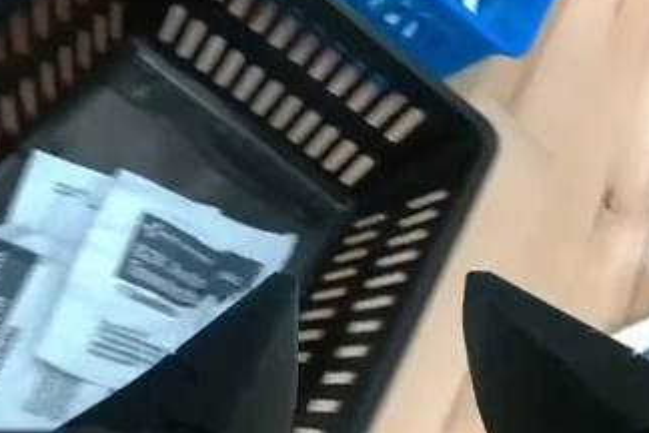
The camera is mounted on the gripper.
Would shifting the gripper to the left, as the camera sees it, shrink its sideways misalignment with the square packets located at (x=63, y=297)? yes
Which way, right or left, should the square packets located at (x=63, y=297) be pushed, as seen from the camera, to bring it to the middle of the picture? right
